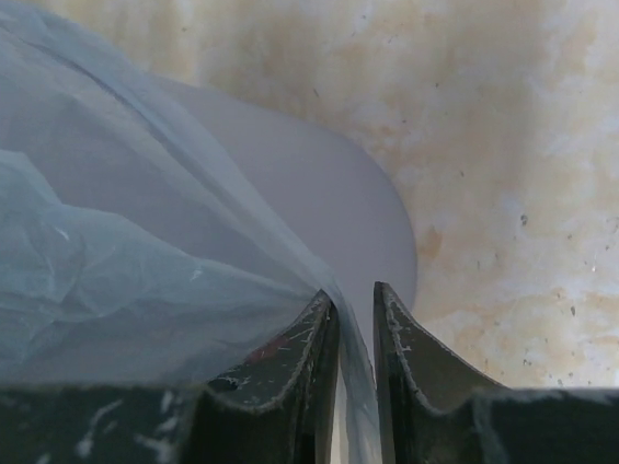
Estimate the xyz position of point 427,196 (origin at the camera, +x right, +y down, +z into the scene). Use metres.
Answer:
(0.072, -0.022, 0.283)

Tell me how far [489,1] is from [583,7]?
0.050m

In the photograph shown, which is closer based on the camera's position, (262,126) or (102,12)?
(262,126)

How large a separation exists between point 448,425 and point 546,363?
25.3cm

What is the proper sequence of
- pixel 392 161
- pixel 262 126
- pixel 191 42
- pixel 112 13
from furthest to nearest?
1. pixel 112 13
2. pixel 191 42
3. pixel 262 126
4. pixel 392 161

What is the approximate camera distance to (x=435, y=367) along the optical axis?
3.20 inches

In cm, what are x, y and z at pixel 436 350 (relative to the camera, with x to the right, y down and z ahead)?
(2.5, 2.3, 9.0)

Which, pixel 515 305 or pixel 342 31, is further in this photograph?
pixel 342 31

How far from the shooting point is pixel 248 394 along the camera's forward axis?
0.072 metres

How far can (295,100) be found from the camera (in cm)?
32.7

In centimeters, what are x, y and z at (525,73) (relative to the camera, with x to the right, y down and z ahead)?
(11.8, -8.7, 24.5)

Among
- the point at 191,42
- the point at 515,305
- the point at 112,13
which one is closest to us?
the point at 515,305

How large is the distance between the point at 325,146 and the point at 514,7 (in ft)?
0.450

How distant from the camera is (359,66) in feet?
0.978

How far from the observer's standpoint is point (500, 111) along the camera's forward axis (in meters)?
0.255

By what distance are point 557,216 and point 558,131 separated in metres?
0.046

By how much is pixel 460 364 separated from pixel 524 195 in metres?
0.199

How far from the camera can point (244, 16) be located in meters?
0.342

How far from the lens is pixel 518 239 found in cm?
25.6

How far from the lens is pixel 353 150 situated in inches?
11.99

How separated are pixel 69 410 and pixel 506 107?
265 mm

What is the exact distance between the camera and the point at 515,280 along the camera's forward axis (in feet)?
0.853
